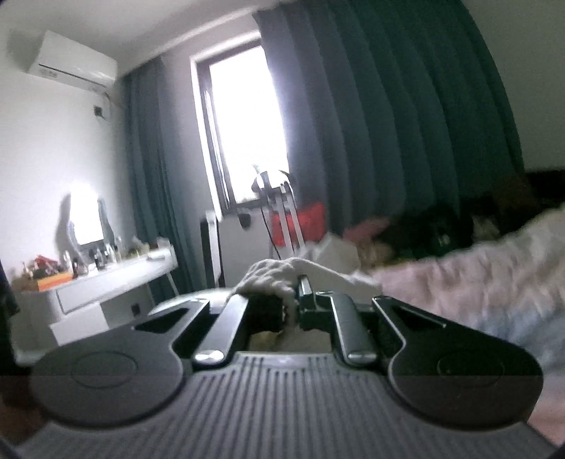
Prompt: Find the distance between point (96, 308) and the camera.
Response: 1.08 m

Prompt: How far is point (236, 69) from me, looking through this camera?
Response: 1.83 m

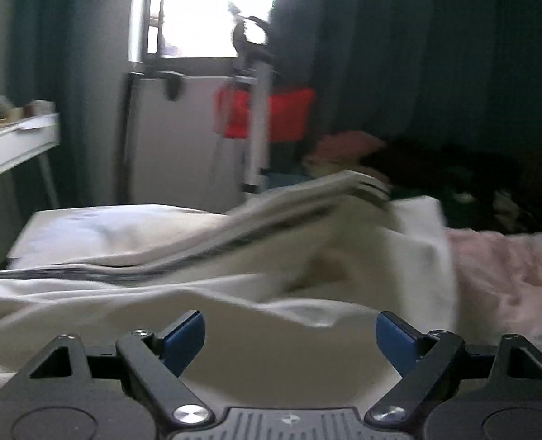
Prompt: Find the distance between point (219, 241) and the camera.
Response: 0.40 m

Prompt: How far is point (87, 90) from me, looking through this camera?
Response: 1.54 m

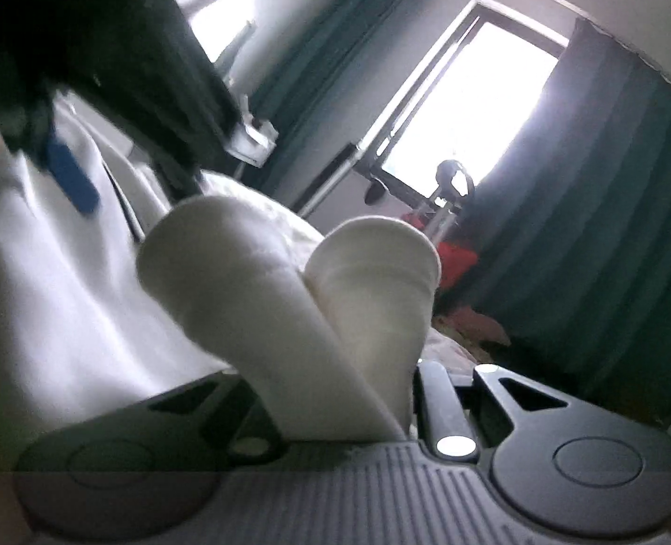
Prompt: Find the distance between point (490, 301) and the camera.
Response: 1.43 m

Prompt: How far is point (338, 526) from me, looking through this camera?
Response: 0.04 m

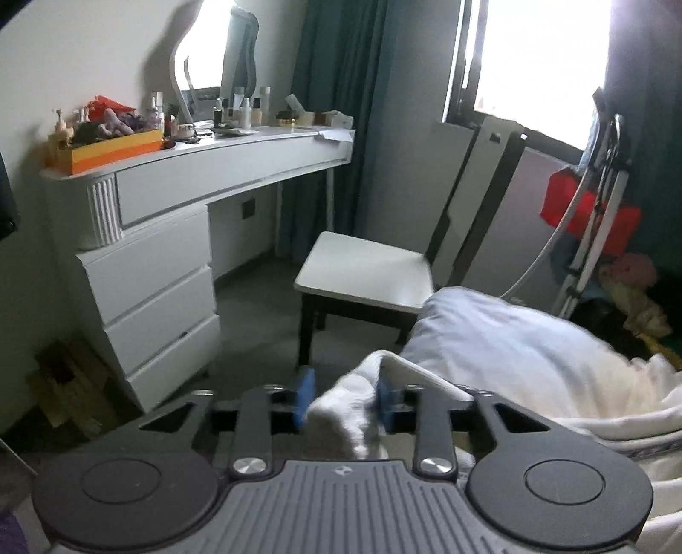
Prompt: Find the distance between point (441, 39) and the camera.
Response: 1.10 m

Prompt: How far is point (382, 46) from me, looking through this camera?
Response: 1.20 m

